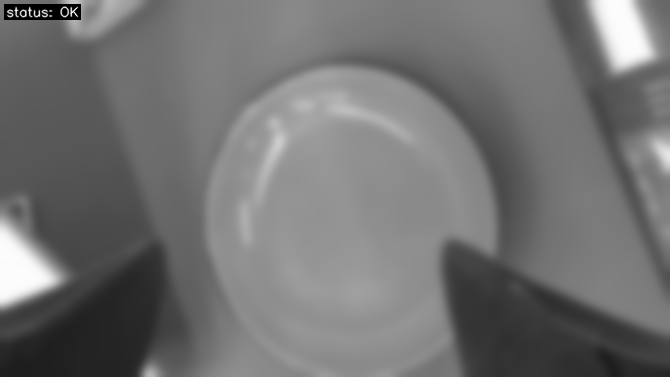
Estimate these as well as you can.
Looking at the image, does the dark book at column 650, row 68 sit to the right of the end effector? yep
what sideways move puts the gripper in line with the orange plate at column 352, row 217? right 2.3 centimeters
